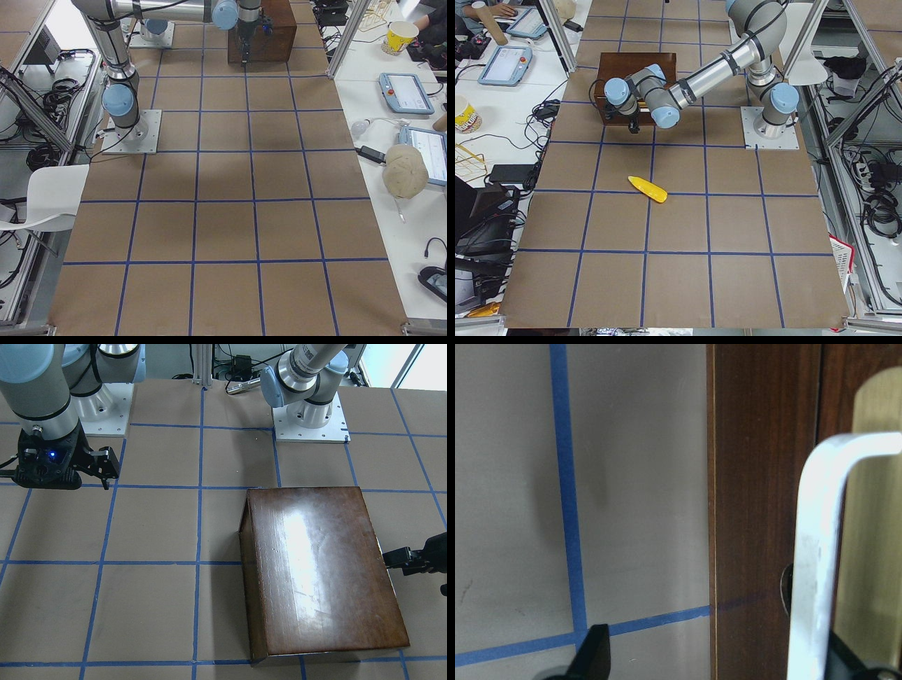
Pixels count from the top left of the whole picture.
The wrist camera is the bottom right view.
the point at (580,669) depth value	11 cm.
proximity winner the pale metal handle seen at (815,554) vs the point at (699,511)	The pale metal handle seen at (815,554).
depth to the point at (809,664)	12 cm.
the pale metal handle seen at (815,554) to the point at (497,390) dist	20 cm.
